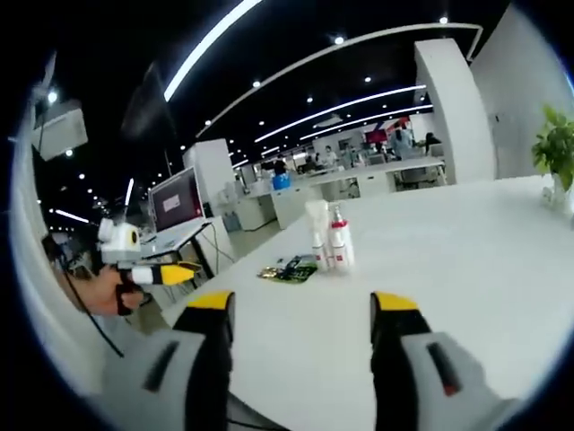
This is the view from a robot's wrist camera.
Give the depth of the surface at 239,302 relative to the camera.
about 32.9 centimeters

